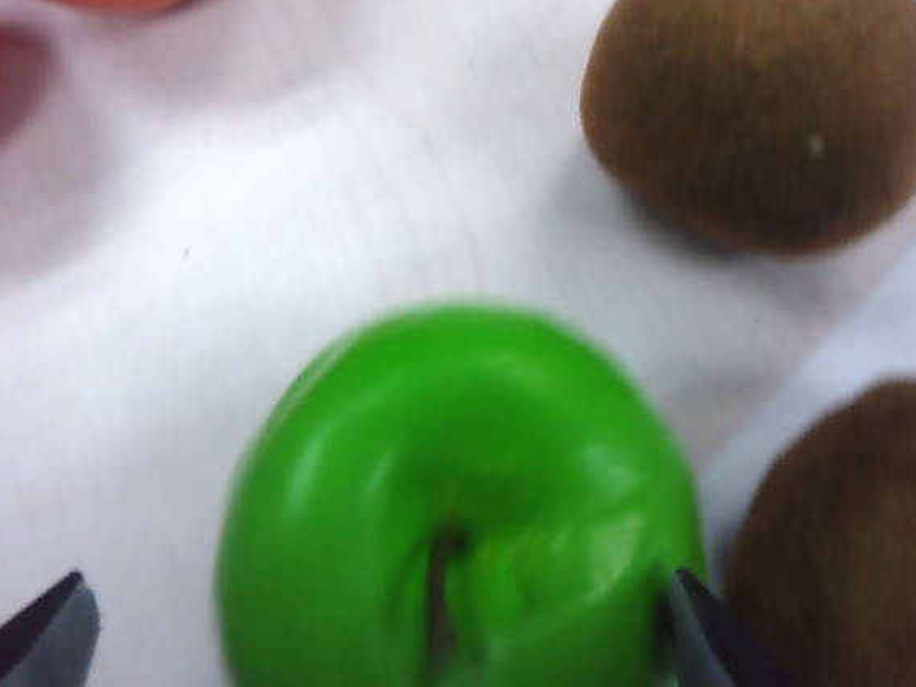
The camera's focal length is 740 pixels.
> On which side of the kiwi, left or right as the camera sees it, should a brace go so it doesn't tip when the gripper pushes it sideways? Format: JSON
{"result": "right"}
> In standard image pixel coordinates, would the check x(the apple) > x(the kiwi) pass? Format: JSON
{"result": "no"}
